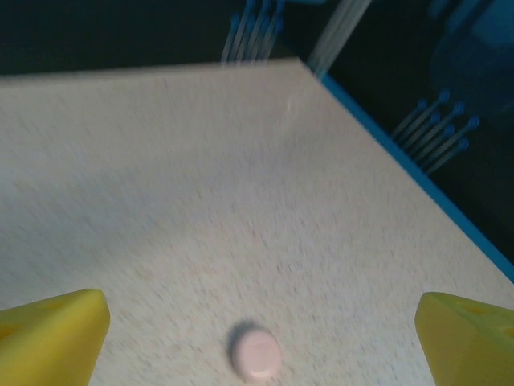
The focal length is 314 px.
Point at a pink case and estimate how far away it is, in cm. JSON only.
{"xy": [256, 352], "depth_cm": 30.6}
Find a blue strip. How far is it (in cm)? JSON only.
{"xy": [418, 181], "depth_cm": 64.5}
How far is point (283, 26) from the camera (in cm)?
62.0
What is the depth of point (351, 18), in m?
0.672
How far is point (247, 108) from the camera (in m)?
0.554
